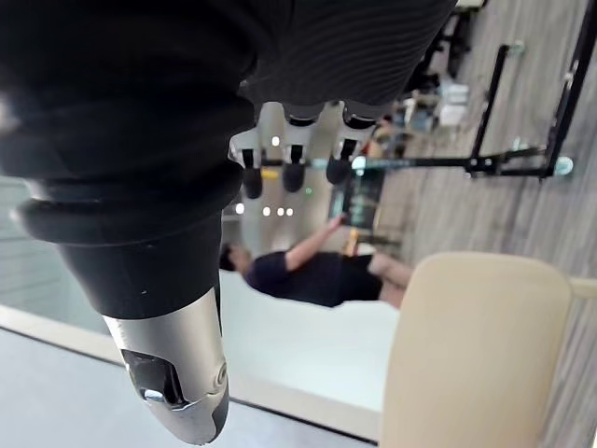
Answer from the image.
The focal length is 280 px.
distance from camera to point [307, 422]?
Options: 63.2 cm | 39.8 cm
63.2 cm

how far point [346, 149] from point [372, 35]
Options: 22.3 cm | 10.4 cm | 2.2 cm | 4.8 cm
10.4 cm

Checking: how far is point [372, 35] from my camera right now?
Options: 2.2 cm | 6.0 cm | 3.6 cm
6.0 cm

